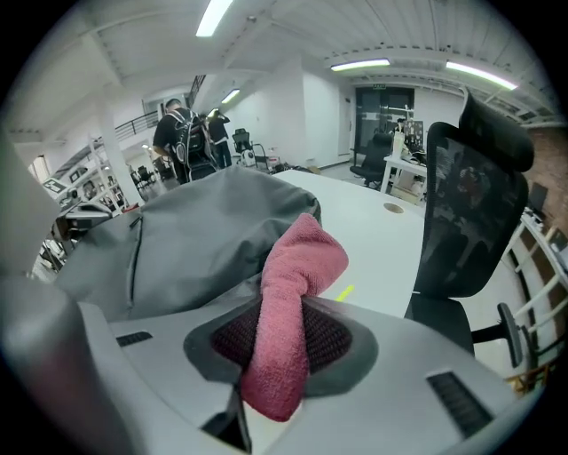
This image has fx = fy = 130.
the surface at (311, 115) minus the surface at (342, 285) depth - 7.4 feet.
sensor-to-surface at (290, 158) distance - 10.4 feet.
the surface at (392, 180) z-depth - 6.0 feet.
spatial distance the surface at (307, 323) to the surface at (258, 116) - 15.5 feet.
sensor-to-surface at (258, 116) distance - 10.6 feet.
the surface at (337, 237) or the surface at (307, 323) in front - The surface at (307, 323).
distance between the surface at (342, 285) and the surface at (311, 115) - 11.6 feet.
